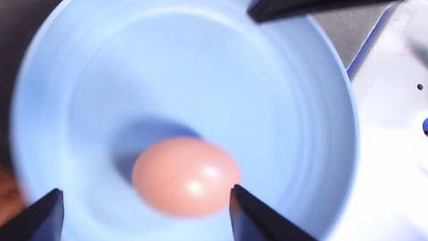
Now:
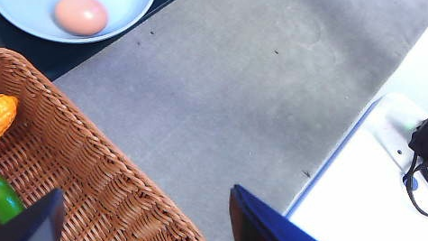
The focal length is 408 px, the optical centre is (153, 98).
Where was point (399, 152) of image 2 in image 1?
[420, 84]
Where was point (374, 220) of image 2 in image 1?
[386, 189]
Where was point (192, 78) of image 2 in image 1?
hidden
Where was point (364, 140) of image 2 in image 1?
[375, 74]
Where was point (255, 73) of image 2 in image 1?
out of view
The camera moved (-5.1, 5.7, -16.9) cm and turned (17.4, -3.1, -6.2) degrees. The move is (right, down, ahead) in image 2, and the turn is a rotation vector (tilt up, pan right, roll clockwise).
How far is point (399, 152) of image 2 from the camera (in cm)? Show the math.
Same point in image 1: (420, 84)
Lens distortion: small
With the camera's turn undone = (420, 84) rotated by (-17.4, 3.1, 6.2) degrees = (460, 246)
Parallax in y = 246 - 152 = 94 px
Pixels from centre = 246 - 98 = 148 px
Depth = (focal length * move down - pixels from centre * move ahead) / parallax = (408 * 5.7 - 148 * (-16.9)) / 94 = (2325.6 - (-2501.2)) / 94 = 4826.8 / 94 = 51.3 cm
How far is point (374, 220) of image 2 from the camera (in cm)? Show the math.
Same point in image 1: (386, 189)
Lens distortion: small
With the camera's turn undone = (386, 189) rotated by (-17.4, 3.1, 6.2) degrees = (431, 372)
Parallax in y = 372 - 220 = 152 px
Pixels from centre = 372 - 98 = 274 px
Depth = (focal length * move down - pixels from centre * move ahead) / parallax = (408 * 5.7 - 274 * (-16.9)) / 152 = (2325.6 - (-4630.6)) / 152 = 6956.2 / 152 = 45.8 cm
